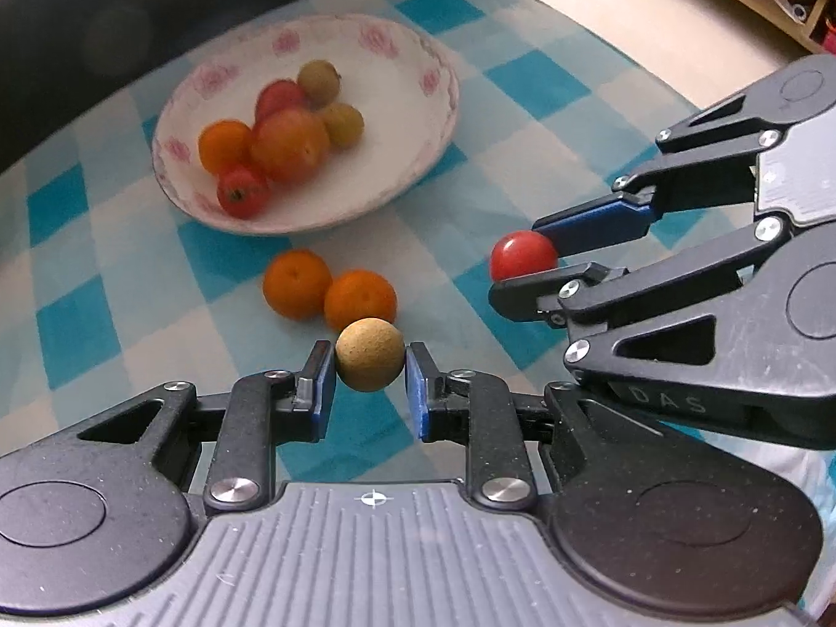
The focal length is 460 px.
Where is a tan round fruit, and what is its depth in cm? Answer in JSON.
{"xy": [369, 347], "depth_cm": 14.7}
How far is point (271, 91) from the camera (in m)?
0.259
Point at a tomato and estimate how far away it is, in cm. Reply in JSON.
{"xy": [522, 252], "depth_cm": 16.9}
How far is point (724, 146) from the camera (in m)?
0.111
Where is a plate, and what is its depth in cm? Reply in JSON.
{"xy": [396, 74], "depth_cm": 28.5}
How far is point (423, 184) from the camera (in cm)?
25.6
